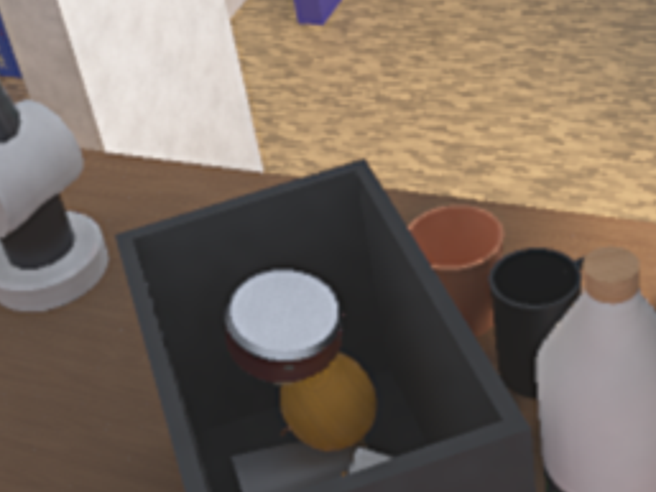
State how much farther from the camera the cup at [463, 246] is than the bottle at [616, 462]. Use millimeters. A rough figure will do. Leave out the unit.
386
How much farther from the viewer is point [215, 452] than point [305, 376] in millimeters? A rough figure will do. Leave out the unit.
147
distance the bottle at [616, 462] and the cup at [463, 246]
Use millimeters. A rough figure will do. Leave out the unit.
408
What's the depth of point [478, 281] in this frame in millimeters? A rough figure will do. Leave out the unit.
1048
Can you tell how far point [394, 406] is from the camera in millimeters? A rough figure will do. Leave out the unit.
1047
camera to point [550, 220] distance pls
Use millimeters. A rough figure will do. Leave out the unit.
1205
